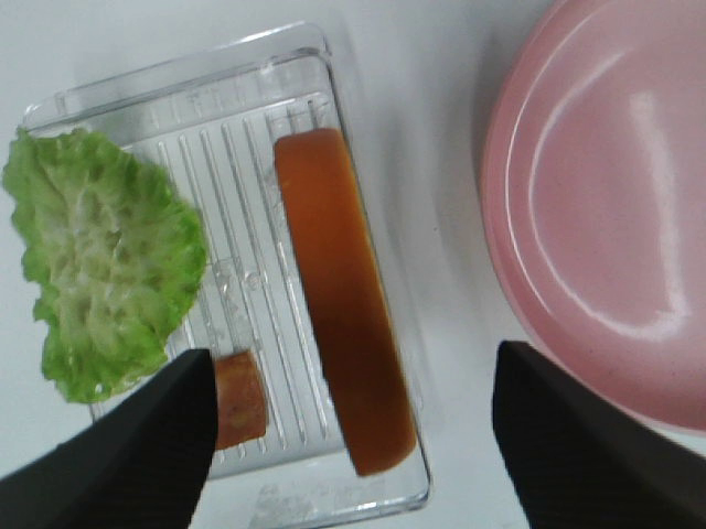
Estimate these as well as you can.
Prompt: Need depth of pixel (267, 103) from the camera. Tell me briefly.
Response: From the viewpoint of this photo, pixel (267, 103) is 264 mm away.

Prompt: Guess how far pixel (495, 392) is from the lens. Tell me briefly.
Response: Pixel (495, 392) sits 119 mm from the camera.

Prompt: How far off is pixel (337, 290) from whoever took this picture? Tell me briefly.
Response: The z-distance from the camera to pixel (337, 290) is 129 mm.

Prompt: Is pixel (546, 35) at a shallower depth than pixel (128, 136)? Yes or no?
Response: yes

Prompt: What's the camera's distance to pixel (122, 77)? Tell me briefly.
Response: In this image, the depth of pixel (122, 77) is roughly 269 mm.

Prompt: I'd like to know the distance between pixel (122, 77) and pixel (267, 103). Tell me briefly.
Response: Taking depth into account, pixel (122, 77) and pixel (267, 103) are 73 mm apart.

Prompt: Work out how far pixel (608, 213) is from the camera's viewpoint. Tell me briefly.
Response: In this image, the depth of pixel (608, 213) is roughly 252 mm.

